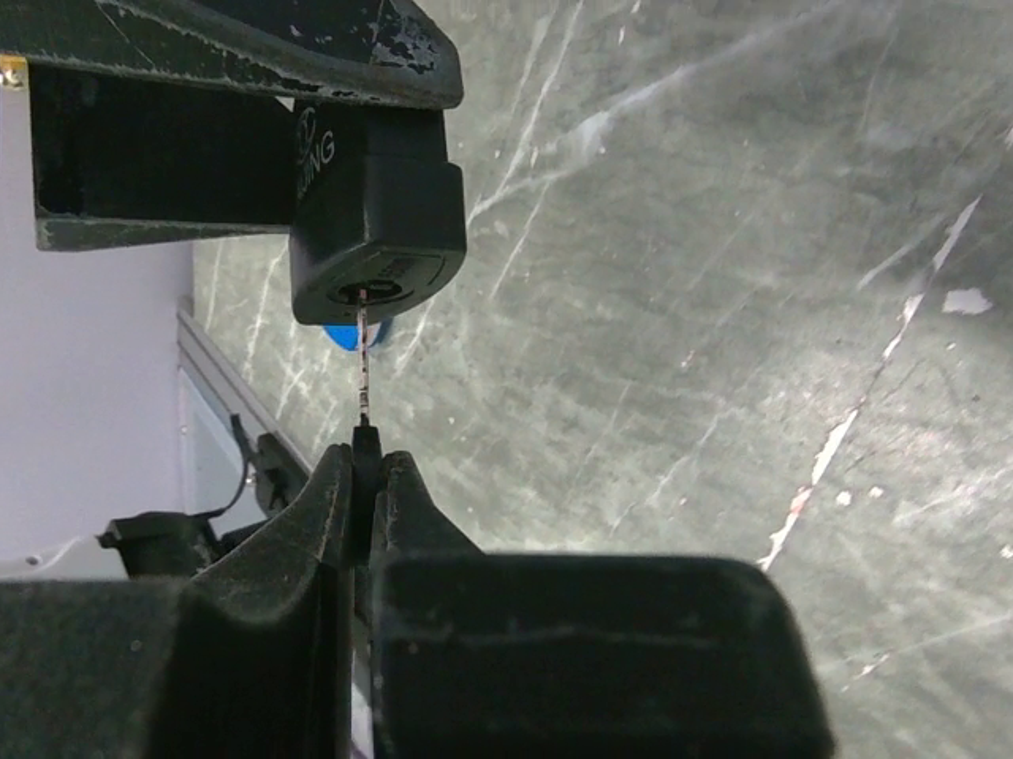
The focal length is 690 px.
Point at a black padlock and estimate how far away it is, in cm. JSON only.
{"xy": [380, 214], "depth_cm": 11.7}
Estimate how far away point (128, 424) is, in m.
0.682
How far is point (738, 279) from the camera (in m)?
0.203
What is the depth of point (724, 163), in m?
0.200
